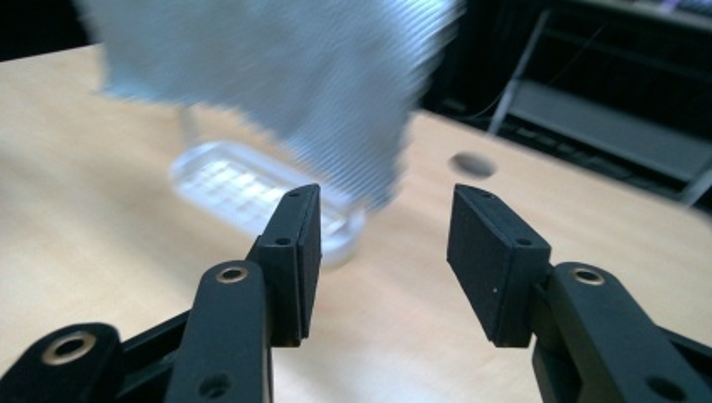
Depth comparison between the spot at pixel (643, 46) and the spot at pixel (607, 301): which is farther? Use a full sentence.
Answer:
Looking at the spot at pixel (643, 46) and the spot at pixel (607, 301), the one further back is the spot at pixel (643, 46).
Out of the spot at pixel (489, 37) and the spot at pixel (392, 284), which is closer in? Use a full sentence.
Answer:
Depth-wise, of the spot at pixel (489, 37) and the spot at pixel (392, 284), the nearer is the spot at pixel (392, 284).
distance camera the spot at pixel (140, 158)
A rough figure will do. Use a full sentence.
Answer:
The camera sees the spot at pixel (140, 158) at a depth of 337 mm.
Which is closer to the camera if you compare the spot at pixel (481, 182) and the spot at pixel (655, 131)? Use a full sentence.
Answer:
Out of the spot at pixel (481, 182) and the spot at pixel (655, 131), closest to the camera is the spot at pixel (481, 182).
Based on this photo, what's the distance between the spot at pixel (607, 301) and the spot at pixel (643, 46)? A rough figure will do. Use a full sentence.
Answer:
The distance separating the spot at pixel (607, 301) and the spot at pixel (643, 46) is roughly 1876 mm.
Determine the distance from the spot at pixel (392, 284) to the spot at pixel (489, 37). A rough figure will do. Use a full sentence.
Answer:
As the crow flies, the spot at pixel (392, 284) to the spot at pixel (489, 37) is 1822 mm.
